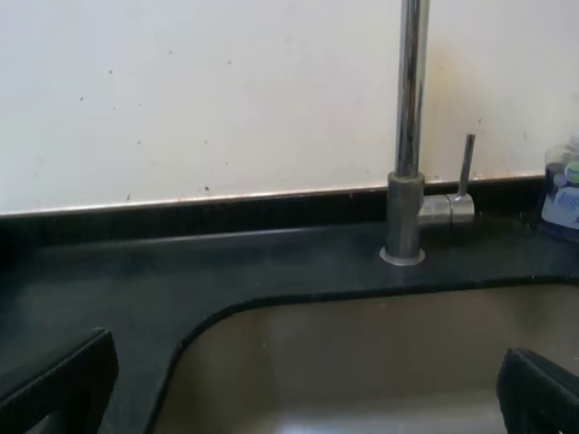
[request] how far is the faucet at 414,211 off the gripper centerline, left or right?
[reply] right 0.107 m
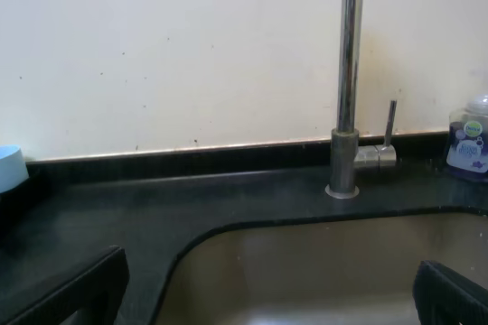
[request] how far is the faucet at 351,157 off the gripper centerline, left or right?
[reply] right 0.106 m
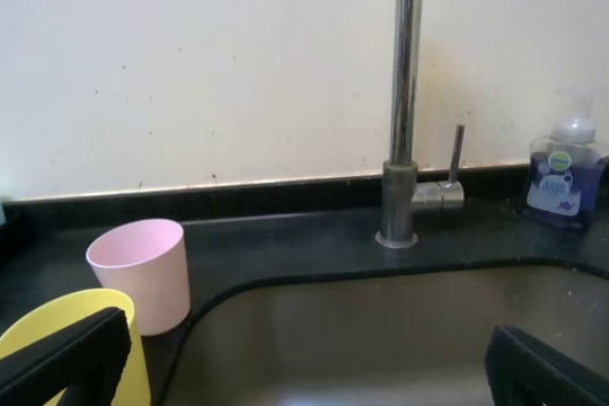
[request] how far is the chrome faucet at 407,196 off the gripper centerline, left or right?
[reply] right 0.107 m
